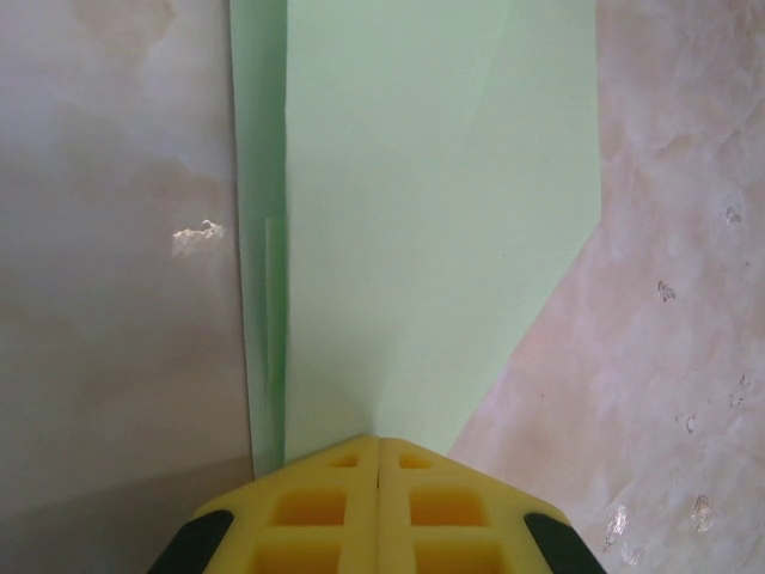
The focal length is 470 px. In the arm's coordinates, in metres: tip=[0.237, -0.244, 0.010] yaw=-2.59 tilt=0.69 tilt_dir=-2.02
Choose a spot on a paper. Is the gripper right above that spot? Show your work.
Paper: at (418, 215)
Spot straight below the gripper: (373, 459)
Gap right in the image: about 0.010 m
Gap up in the image: about 0.049 m
Image right, in the arm's axes = (cos(yaw), sin(yaw)) = (cos(-2.59), sin(-2.59)) = (-0.852, -0.524)
Image up, in the arm's axes = (-sin(yaw), cos(yaw)) = (0.524, -0.852)
Move = gap right * image right + gap up * image up = 0.010 * (-0.852, -0.524) + 0.049 * (0.524, -0.852) = (0.017, -0.047) m
Target = tip + move = (0.237, -0.244) + (0.017, -0.047) = (0.254, -0.291) m
Distance to move = sqrt(0.017^2 + (-0.047)^2) = 0.050 m
Lined up (within 0.02 m)? 0.050 >= 0.02, so no
